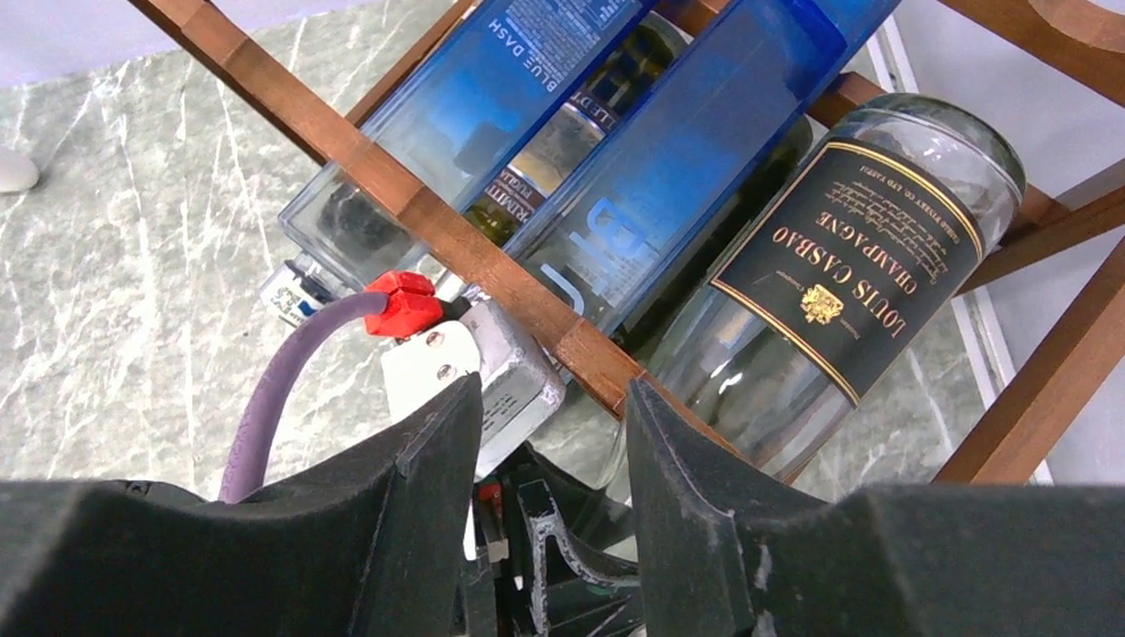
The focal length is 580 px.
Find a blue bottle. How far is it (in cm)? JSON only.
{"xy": [642, 195], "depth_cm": 25.4}
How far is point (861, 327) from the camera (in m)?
0.21
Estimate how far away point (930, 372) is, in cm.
41.3
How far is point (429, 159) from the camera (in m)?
0.28
